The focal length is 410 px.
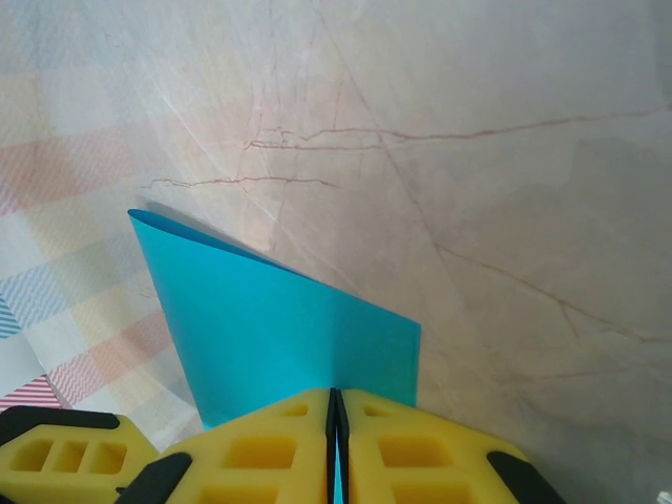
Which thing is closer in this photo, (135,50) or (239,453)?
(239,453)

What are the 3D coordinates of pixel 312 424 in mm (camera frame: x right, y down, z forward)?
(-3, 30, 72)

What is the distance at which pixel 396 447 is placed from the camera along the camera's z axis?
0.229ft

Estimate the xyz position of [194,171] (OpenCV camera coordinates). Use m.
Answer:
(-0.031, -0.019, 0.094)

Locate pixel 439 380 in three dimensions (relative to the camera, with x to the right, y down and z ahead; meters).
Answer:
(0.019, 0.022, 0.071)

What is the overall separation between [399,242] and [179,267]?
7.0 cm

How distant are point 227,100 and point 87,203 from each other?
106 millimetres

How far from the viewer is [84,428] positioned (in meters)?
0.14

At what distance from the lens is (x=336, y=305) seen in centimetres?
7.8

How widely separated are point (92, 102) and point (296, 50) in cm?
8.2

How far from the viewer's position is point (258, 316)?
0.10m

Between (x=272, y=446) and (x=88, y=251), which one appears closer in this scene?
(x=272, y=446)

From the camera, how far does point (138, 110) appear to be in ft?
0.33

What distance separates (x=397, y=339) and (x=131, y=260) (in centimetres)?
11.3

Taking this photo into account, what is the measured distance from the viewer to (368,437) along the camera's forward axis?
0.220 feet

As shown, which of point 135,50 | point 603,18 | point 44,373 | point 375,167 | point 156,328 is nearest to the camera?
point 603,18

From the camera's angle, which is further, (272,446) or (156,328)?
(156,328)

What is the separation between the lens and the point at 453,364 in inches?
2.65

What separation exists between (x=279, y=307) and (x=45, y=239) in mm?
203

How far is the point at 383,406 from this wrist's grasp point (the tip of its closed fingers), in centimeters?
1.8

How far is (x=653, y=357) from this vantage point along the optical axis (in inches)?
1.83

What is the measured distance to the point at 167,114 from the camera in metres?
0.09

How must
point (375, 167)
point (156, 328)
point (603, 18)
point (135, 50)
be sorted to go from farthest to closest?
point (156, 328) > point (135, 50) > point (375, 167) > point (603, 18)

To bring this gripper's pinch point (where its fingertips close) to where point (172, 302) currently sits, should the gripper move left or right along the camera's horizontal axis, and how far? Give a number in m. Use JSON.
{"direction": "left", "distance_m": 0.049}

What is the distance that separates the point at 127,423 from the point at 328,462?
11.7 cm

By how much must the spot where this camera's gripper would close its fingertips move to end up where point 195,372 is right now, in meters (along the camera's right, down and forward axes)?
(-0.047, 0.005, 0.047)

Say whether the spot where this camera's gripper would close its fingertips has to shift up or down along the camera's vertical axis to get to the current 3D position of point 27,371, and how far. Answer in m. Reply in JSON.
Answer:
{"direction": "down", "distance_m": 0.152}
